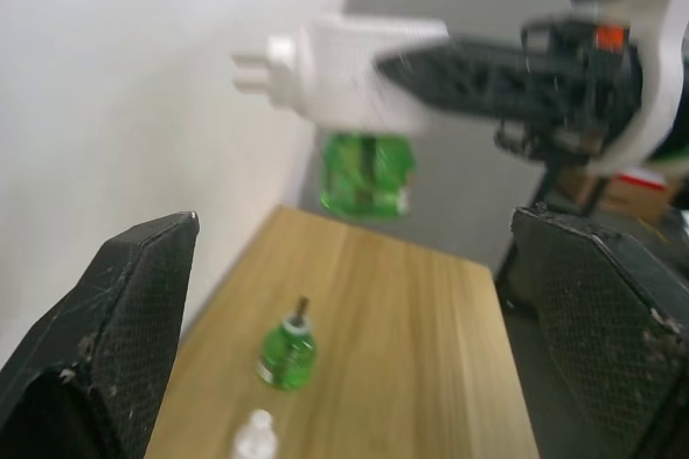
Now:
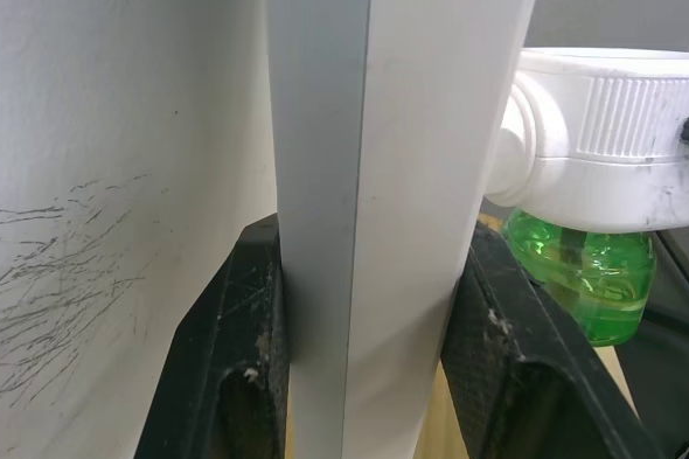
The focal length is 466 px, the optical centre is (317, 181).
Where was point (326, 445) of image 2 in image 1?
out of view
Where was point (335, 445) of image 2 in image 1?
out of view
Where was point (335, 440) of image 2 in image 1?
out of view
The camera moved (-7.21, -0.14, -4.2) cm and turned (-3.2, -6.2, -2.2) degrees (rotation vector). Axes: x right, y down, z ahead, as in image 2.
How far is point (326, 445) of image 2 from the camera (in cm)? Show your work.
In image 1: out of view, so can't triangulate
Estimated depth: about 9.1 cm
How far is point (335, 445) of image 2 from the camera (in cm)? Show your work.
In image 1: out of view, so can't triangulate
Estimated depth: about 9.0 cm
